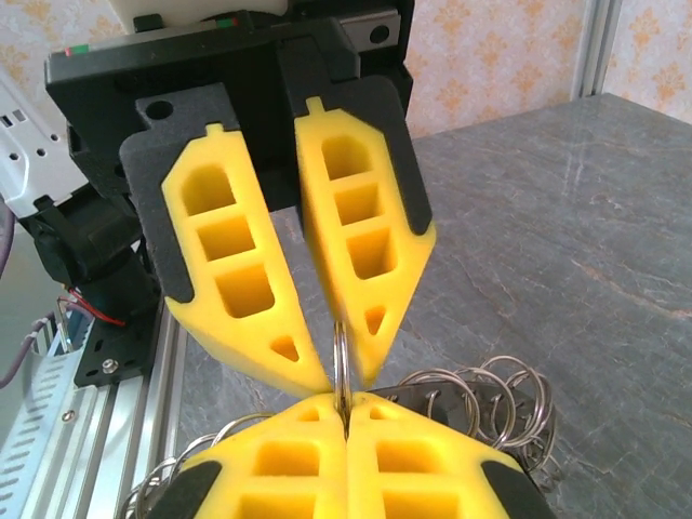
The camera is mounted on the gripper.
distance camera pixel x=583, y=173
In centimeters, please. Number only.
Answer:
53.8
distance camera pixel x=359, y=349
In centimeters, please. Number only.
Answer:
9.4
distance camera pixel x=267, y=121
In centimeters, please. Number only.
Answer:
12.3
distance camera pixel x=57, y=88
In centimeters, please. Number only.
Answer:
9.7
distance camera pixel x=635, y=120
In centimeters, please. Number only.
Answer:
63.2
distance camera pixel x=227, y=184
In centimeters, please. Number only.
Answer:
9.7
